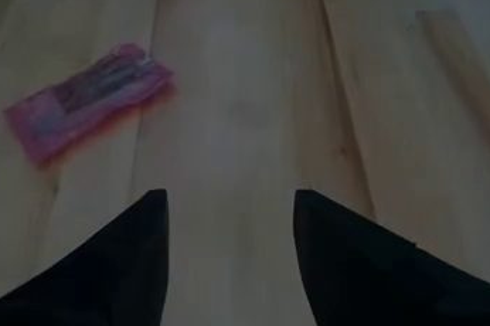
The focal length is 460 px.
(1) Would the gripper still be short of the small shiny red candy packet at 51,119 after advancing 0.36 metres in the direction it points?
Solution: No.
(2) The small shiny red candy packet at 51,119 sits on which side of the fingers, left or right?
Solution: Left.
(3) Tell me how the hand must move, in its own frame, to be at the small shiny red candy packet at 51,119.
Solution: Left: 0.108 metres, down: 0.048 metres, forward: 0.203 metres.
